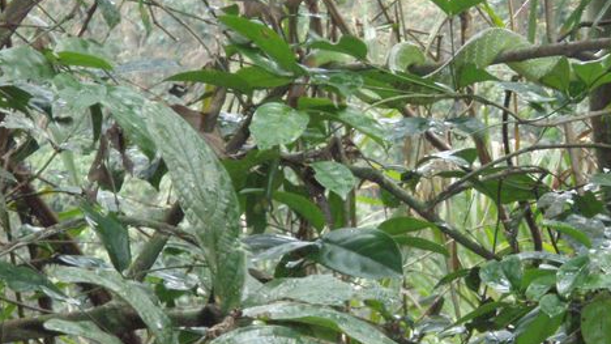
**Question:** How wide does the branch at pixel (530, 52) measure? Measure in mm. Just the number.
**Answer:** 15

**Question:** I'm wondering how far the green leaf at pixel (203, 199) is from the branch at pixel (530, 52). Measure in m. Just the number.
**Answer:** 0.869

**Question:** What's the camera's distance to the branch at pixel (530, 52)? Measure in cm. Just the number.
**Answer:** 238.1

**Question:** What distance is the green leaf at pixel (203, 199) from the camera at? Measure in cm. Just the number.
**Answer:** 157.8

